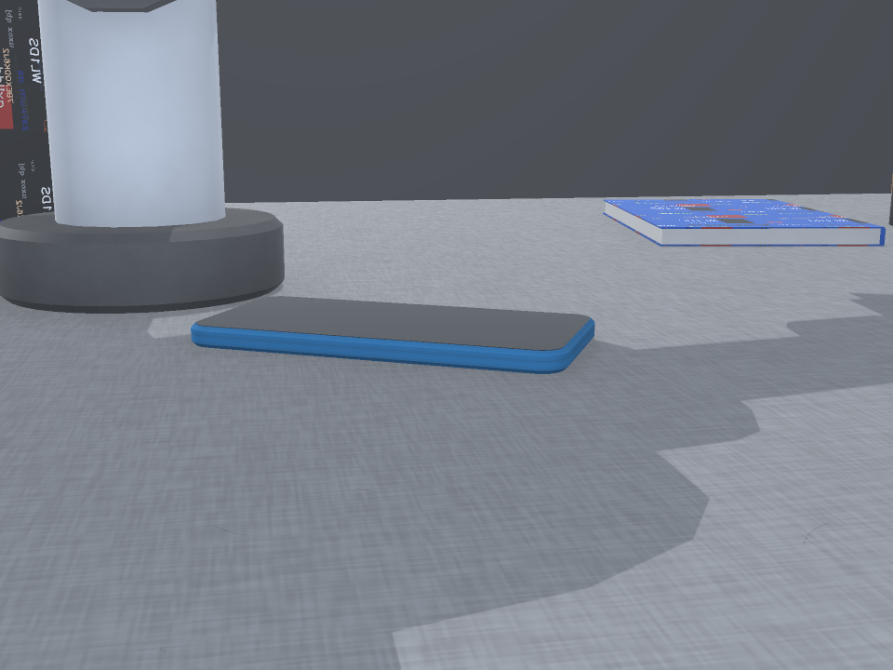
The extra depth of the book at column 739, row 223 over the phone at column 401, row 333 is 324 millimeters.
The Euclidean distance from the phone at column 401, row 333 to the book at column 739, row 223 measures 395 millimeters.
Between the point at column 553, row 317 and the point at column 30, row 7, the one more in the foreground is the point at column 553, row 317.
The camera's distance to the point at column 845, row 445 comes out to 273 millimeters.
From the lens, the point at column 303, row 288 is about 514 millimeters away.
From where the picture was taken, the point at column 112, row 24 is about 447 millimeters away.
The point at column 494, row 437 lies at roughly 279 millimeters from the camera.
The direct distance between the point at column 734, row 437 and the point at column 303, row 288 works out to 283 millimeters.
